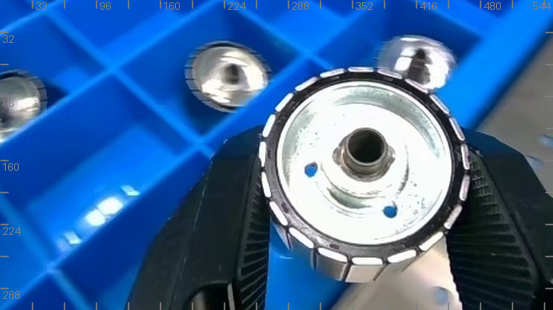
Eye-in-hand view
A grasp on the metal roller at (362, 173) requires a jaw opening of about four centimetres.
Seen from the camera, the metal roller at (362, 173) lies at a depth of eight centimetres.
